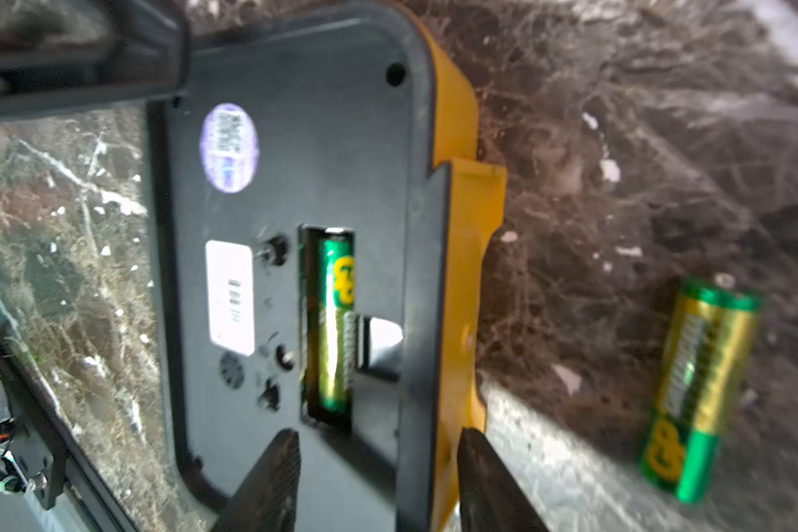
Lengthwise, the spare battery comes in at around 1.8 inches.
From the look of it, the spare battery is 3.1 inches from the camera.
